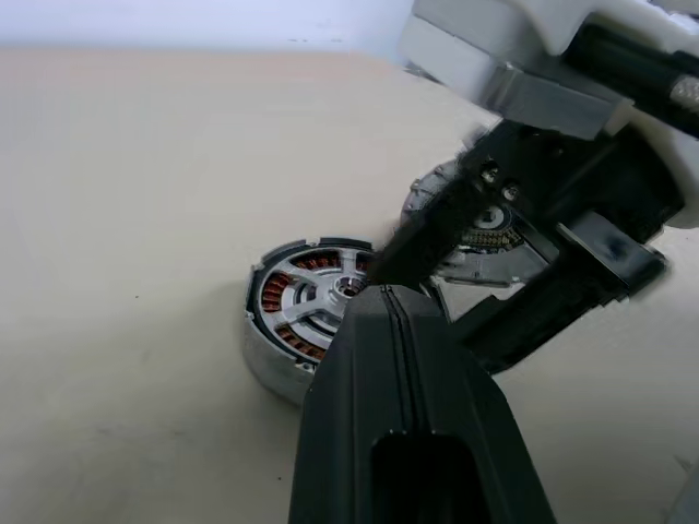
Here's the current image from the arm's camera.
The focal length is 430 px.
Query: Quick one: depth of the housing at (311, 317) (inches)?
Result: about 7.2 inches
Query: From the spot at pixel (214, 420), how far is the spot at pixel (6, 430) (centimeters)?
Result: about 6.8 centimeters
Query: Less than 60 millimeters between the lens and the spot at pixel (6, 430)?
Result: no
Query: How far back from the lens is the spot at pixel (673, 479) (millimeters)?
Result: about 177 millimeters
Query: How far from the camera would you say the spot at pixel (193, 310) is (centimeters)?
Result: about 20.4 centimeters
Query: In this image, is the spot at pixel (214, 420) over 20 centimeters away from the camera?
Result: no
